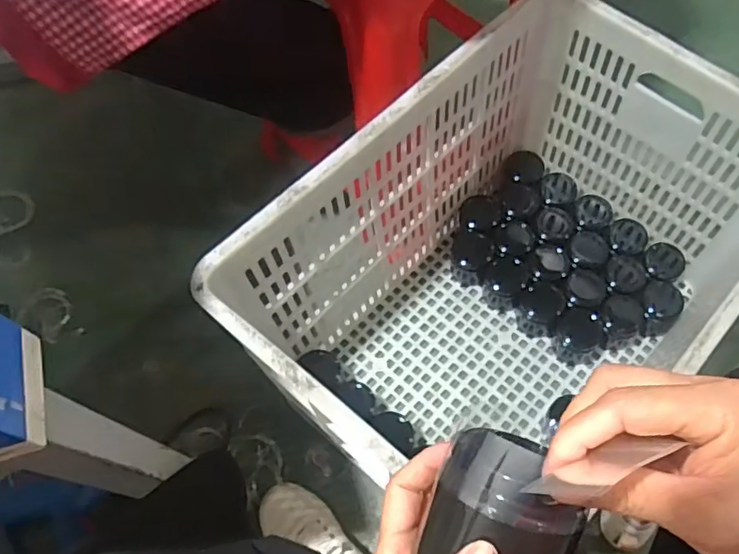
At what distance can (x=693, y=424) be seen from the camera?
0.183m

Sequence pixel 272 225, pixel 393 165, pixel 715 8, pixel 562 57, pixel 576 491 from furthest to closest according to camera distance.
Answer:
pixel 715 8
pixel 562 57
pixel 393 165
pixel 272 225
pixel 576 491

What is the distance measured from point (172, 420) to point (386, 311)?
1.199ft

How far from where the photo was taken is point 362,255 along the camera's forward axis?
0.794m

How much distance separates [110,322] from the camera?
37.55 inches

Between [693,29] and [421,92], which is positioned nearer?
[421,92]

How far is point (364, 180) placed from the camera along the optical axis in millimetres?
678

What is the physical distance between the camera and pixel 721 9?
3.679ft

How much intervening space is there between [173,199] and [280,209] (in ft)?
1.591

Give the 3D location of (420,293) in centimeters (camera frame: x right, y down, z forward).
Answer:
(8.5, 2.9, 90.6)

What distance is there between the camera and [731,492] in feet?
0.573

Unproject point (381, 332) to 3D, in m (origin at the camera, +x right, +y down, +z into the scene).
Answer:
(0.022, 0.088, 0.881)

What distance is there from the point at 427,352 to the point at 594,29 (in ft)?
1.612

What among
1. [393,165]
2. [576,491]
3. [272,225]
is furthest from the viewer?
[393,165]

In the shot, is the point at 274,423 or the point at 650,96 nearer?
the point at 650,96

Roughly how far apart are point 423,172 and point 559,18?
0.860 feet

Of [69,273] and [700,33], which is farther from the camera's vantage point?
[700,33]

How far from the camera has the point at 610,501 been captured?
0.194 meters

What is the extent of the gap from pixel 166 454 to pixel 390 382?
36.9cm

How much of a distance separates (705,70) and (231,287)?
58.2 cm

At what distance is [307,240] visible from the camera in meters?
0.665

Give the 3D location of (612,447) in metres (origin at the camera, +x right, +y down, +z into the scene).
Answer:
(0.096, 0.067, 0.205)

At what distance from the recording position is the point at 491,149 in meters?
0.882
